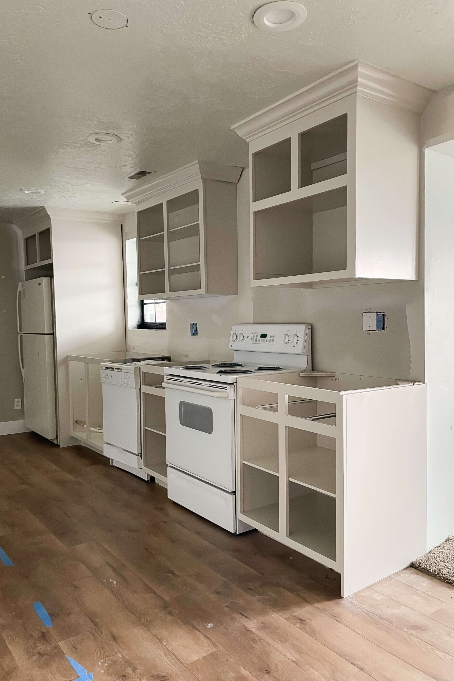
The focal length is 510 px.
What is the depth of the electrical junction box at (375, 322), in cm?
275.4
